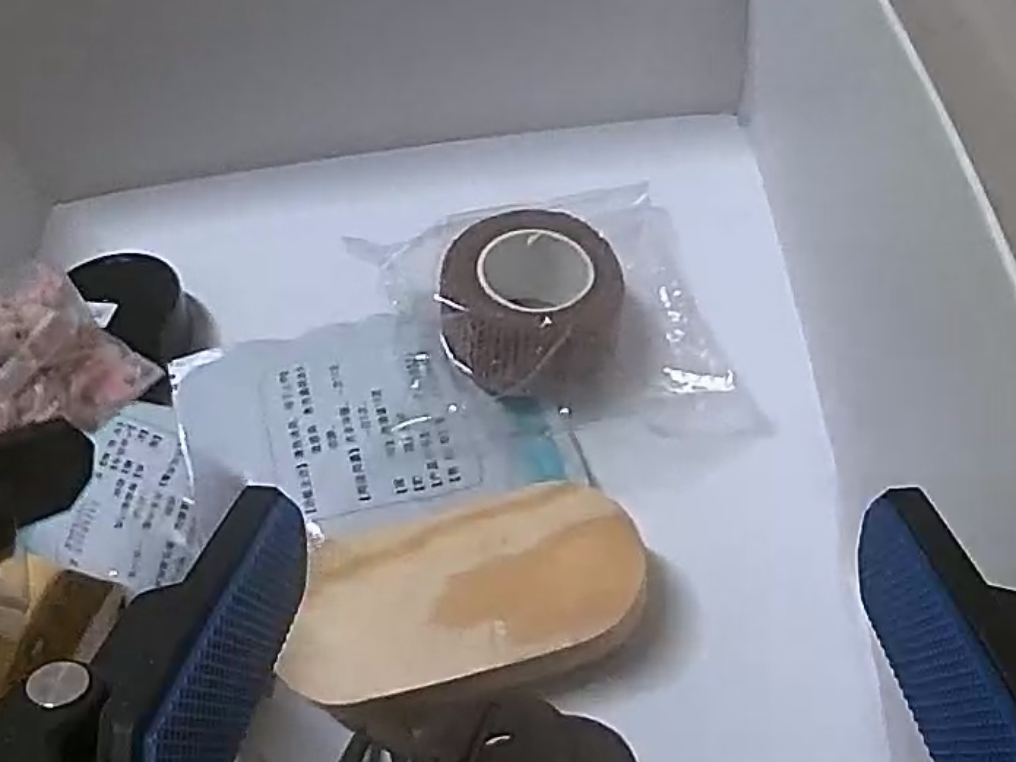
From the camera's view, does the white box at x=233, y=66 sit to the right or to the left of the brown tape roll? left
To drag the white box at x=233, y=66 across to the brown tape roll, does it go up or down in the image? down
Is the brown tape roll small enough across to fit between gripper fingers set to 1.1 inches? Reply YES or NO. NO.
